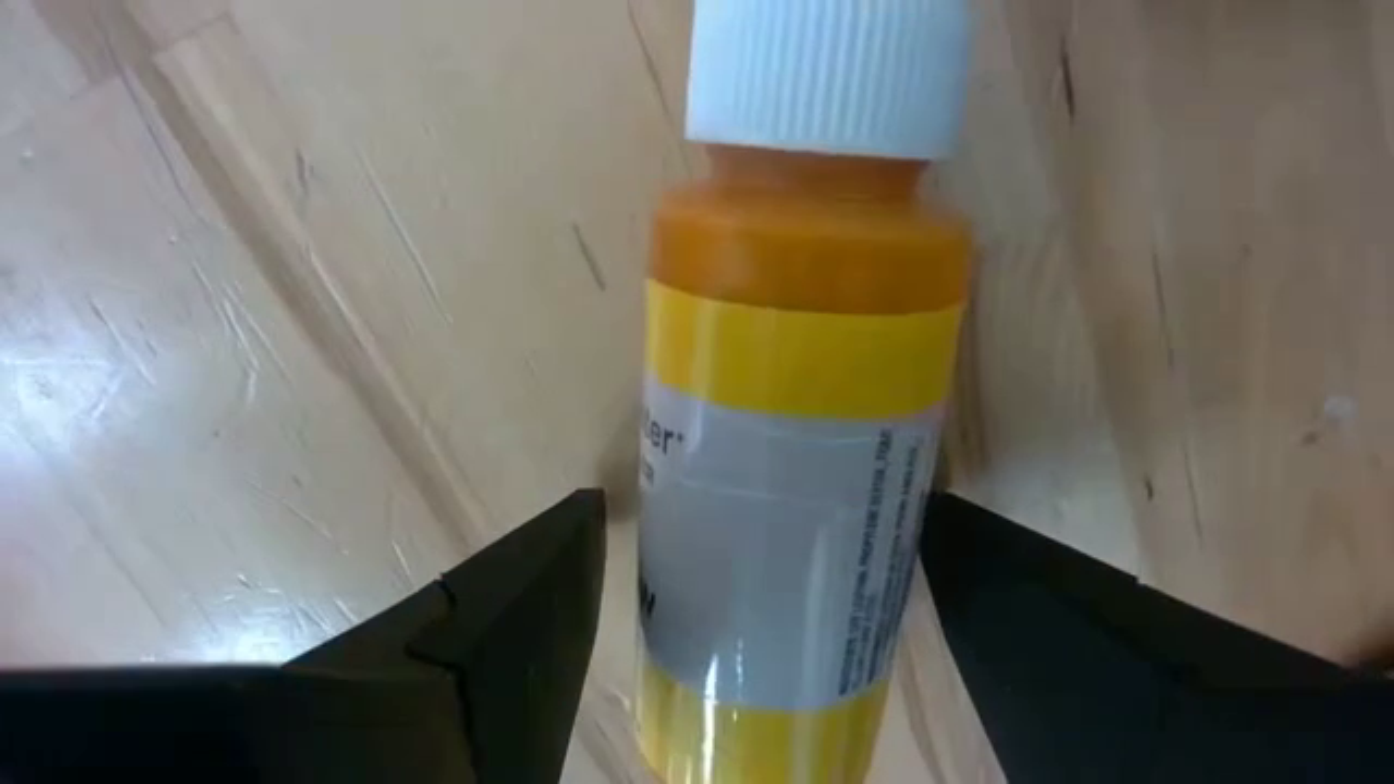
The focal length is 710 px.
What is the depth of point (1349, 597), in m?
0.105
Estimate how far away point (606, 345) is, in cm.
9.6
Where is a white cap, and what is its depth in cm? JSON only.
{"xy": [824, 75], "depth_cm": 6.3}
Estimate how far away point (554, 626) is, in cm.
8.1
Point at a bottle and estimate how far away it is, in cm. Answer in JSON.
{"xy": [811, 260], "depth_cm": 6.4}
